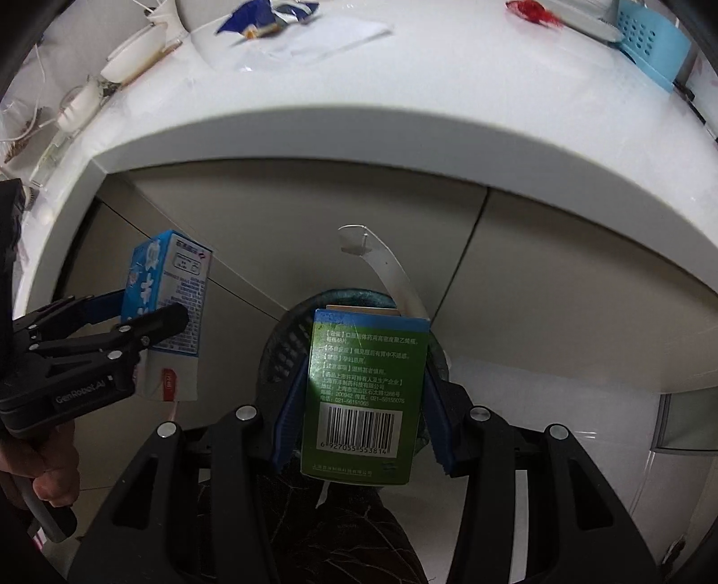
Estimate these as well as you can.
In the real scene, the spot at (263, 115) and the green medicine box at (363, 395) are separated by 5.6 in, point to point.
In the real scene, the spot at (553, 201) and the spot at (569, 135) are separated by 1.4 in, point to point.
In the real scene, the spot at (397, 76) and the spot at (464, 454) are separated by 6.2 in, point to point.
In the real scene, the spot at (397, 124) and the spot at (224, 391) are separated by 28.4 in, point to point.
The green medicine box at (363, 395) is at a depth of 4.0 in.
